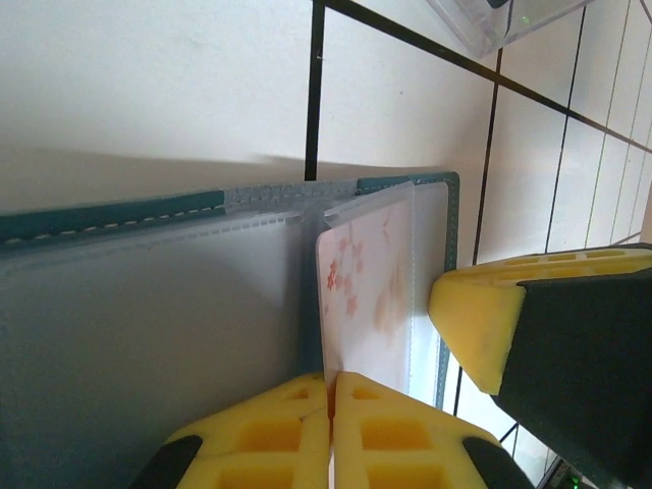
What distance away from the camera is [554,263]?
12.8cm

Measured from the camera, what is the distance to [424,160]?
0.442 feet

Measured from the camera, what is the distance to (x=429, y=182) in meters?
0.137

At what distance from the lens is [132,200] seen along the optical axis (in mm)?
71

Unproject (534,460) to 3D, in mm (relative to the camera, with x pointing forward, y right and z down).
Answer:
(321, 169, 172)

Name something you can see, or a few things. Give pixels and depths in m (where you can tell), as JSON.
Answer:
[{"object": "clear plastic tray", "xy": [499, 15]}, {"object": "pale credit card", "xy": [369, 290], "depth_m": 0.105}]

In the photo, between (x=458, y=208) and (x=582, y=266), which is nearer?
(x=582, y=266)

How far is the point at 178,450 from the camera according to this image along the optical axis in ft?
0.197

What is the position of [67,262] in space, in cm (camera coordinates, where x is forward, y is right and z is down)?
(5.9, -3.8, 0.2)

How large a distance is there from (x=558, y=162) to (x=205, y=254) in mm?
233

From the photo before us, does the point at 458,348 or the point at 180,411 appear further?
the point at 458,348

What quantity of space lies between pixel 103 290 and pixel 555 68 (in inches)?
9.18

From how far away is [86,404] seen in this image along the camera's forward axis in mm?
63

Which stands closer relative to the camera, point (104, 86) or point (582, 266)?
point (104, 86)

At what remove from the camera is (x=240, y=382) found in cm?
8.4

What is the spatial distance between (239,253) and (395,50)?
77 mm

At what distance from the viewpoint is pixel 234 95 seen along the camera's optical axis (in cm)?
8.2
